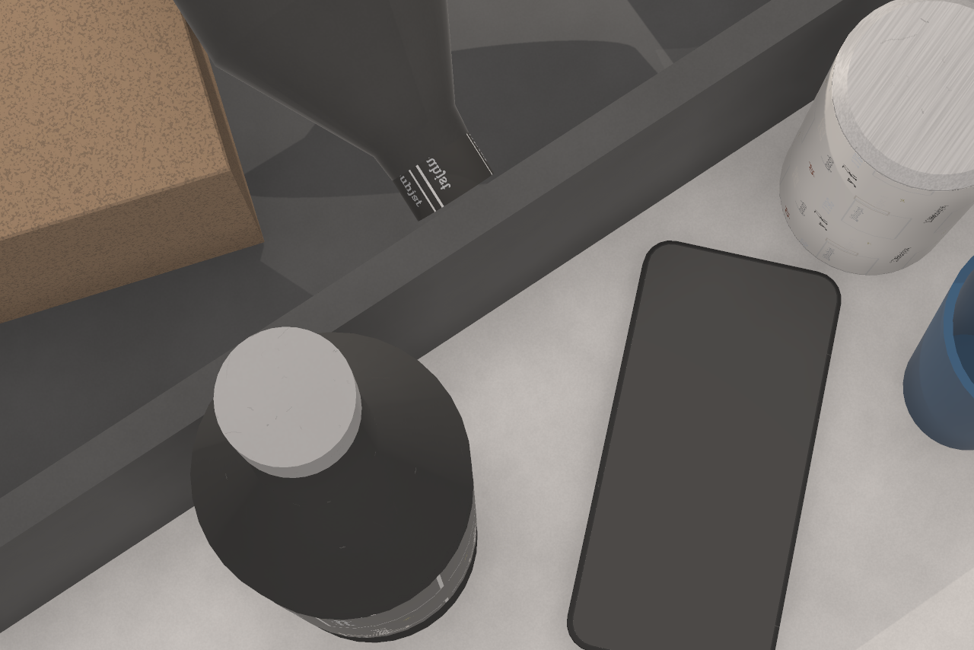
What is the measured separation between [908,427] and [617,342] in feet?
0.367

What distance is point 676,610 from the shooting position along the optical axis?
0.676 m

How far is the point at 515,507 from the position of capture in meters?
0.692

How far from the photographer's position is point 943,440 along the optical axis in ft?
2.250

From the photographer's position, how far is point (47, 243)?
2.071 ft

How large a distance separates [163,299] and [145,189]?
0.097 metres

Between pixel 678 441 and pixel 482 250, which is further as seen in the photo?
pixel 678 441

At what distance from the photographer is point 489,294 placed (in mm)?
678

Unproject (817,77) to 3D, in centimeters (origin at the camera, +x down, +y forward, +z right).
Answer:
(-9.1, 69.1, 12.1)

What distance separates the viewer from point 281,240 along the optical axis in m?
0.711

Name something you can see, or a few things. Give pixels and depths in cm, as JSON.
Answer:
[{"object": "can", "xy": [887, 141], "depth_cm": 59.4}, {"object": "bottle", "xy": [337, 482], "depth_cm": 43.3}]

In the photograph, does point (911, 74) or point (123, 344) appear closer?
point (911, 74)

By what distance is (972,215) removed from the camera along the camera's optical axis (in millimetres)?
715

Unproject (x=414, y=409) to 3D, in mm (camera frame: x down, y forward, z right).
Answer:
(22, 485, -19)

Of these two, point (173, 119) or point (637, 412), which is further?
point (637, 412)

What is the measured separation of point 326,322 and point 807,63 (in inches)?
7.88

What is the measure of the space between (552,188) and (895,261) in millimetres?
160

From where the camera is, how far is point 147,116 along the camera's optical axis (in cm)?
62.2
